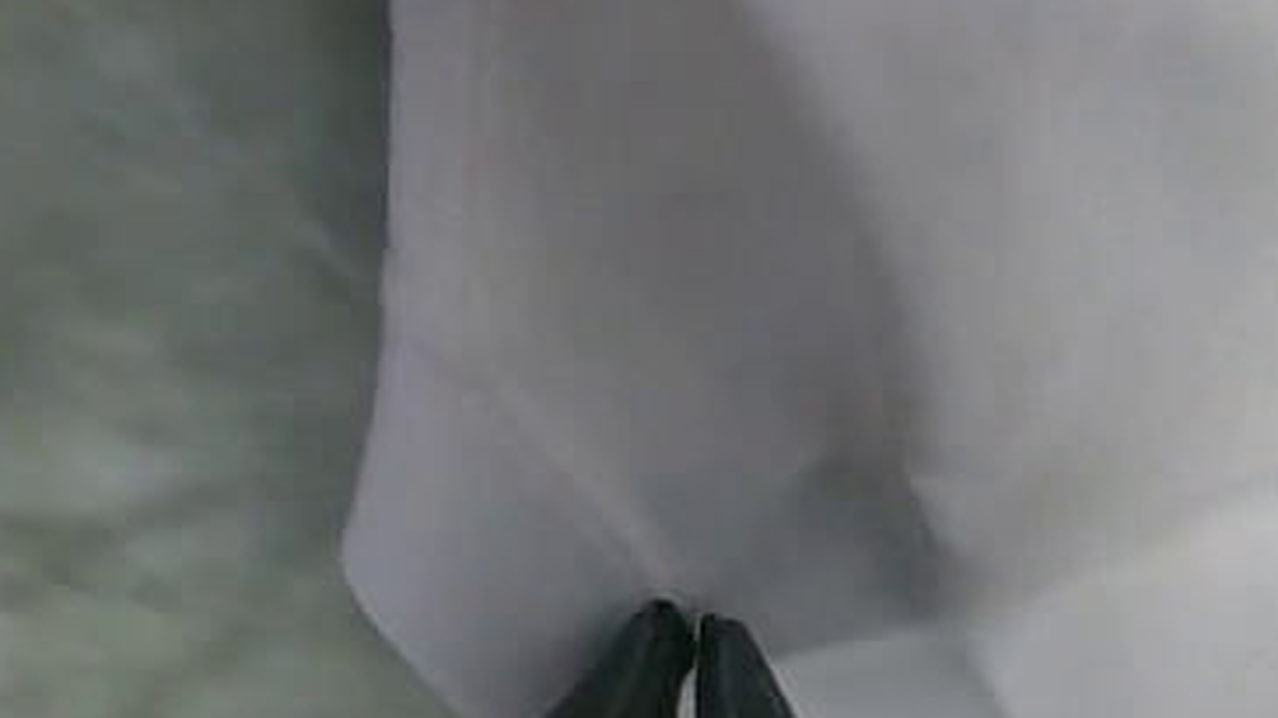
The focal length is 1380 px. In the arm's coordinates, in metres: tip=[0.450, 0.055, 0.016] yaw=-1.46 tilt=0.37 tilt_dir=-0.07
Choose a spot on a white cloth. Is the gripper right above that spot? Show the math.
White cloth: pixel (1129, 190)
Where the gripper would land: (682, 625)
Error right in the picture ≈ 0.043 m
Error up in the picture ≈ 0.049 m
Picture right, in the arm's axes = (cos(yaw), sin(yaw)) = (cos(-1.46), sin(-1.46)) = (0.111, -0.994)
Picture up, in the arm's axes = (-sin(yaw), cos(yaw)) = (0.994, 0.111)
Move = error right * picture right + error up * picture up = 0.043 * (0.111, -0.994) + 0.049 * (0.994, 0.111) = (0.053, -0.037) m
New position = tip + move = (0.450, 0.055) + (0.053, -0.037) = (0.503, 0.018) m
Distance to move = sqrt(0.053^2 + (-0.037)^2) = 0.065 m
Lined up (within 0.02 m)? 0.065 >= 0.02, so no
